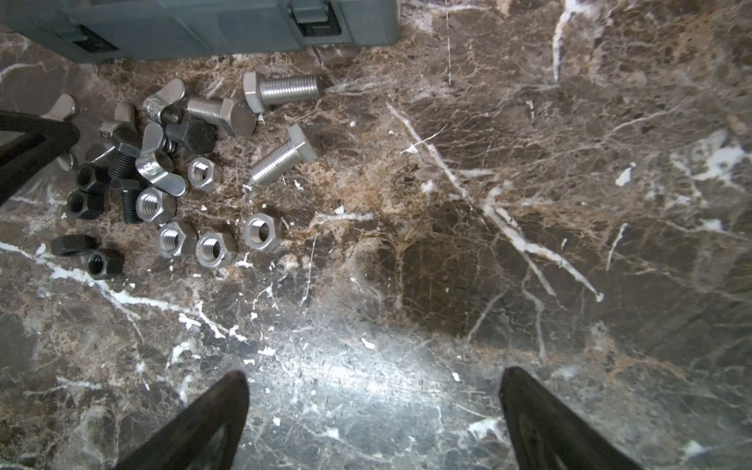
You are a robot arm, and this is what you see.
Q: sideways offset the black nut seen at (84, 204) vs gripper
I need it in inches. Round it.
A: left: 9 in
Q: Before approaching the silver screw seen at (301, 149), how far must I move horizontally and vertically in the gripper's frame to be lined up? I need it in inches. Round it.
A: left: 2 in and up: 2 in
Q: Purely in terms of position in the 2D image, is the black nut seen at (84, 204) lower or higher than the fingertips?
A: higher
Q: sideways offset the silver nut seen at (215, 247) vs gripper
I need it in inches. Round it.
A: left: 5 in
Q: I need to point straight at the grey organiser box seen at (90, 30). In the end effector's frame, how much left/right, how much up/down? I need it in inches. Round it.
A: left: 8 in and up: 5 in
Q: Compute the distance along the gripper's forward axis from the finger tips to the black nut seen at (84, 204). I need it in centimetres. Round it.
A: 14 cm
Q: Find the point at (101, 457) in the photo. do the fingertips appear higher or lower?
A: higher
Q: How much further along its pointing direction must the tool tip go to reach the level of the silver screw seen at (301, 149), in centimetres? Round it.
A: 11 cm
